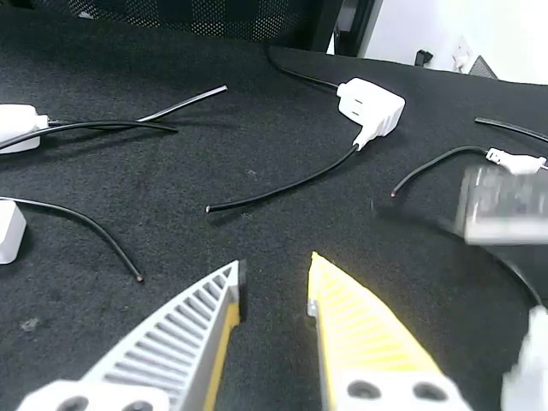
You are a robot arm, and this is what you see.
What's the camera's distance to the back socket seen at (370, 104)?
approx. 0.304 m

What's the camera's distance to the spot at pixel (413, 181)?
approx. 0.284 m

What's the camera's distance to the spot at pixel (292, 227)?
approx. 0.240 m

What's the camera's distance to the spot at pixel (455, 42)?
approx. 1.447 m

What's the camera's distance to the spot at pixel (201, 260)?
approx. 0.216 m

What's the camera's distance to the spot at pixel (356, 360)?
approx. 0.089 m

